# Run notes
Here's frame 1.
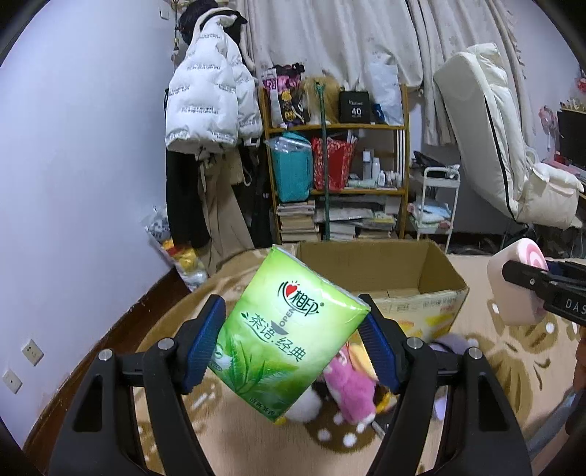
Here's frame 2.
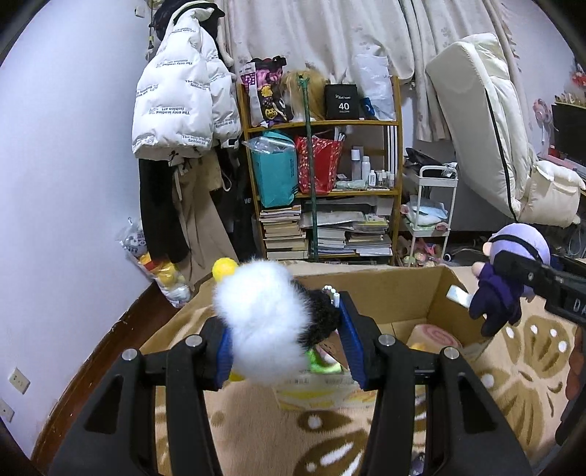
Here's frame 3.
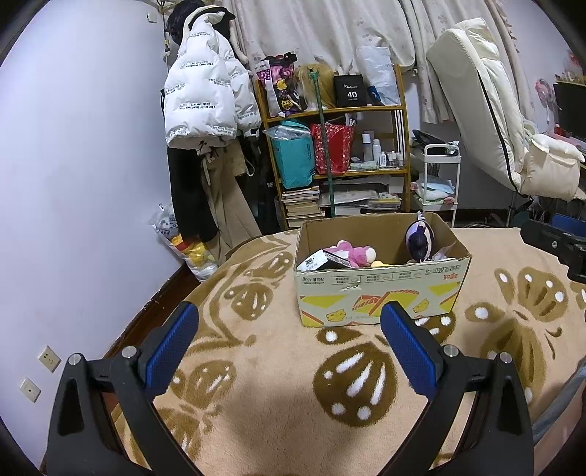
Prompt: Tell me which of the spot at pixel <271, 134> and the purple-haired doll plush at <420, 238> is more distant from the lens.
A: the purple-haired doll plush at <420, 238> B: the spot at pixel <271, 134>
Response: B

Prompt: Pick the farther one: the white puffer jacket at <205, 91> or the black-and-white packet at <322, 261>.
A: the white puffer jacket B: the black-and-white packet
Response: A

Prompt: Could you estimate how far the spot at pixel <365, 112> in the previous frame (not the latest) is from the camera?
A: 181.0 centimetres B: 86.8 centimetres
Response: B

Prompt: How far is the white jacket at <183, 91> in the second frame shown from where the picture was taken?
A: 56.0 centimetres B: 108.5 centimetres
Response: A

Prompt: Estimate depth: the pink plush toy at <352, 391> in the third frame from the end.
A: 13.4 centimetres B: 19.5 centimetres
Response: B

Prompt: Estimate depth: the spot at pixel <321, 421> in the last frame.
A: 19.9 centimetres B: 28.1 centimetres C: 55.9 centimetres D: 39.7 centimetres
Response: A

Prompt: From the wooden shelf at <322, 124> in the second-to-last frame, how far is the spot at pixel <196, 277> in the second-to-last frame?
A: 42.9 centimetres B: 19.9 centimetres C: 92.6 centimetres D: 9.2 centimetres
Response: C

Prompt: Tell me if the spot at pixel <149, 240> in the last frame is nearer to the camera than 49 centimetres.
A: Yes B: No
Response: B

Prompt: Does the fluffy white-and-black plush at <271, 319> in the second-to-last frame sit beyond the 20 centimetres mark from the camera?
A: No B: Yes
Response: A

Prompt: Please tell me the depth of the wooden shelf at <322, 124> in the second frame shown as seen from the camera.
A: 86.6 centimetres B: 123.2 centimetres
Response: A

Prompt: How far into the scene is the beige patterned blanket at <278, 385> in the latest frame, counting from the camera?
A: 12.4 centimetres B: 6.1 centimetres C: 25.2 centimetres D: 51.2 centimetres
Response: C

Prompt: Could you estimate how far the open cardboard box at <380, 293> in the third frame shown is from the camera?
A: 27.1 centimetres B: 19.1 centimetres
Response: A

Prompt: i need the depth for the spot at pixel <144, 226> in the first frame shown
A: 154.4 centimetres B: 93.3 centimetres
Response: B

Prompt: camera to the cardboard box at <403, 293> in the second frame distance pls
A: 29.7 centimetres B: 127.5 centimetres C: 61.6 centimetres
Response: A

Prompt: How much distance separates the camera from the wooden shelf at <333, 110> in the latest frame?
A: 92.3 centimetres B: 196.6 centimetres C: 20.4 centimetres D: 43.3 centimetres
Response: A

